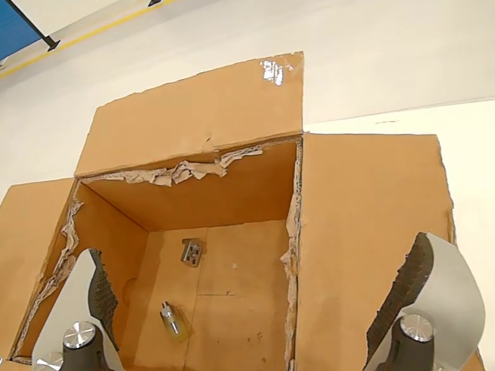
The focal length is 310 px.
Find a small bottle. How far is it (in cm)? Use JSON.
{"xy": [174, 324], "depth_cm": 41.0}
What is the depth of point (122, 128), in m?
0.397
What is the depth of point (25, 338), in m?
0.316
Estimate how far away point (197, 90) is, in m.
0.370
